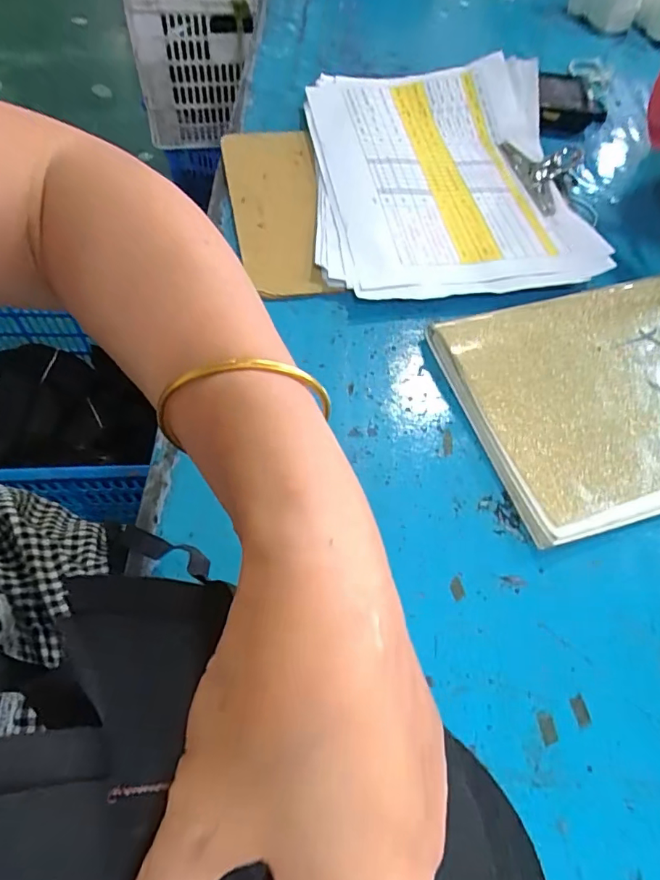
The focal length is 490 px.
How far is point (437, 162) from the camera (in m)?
0.45
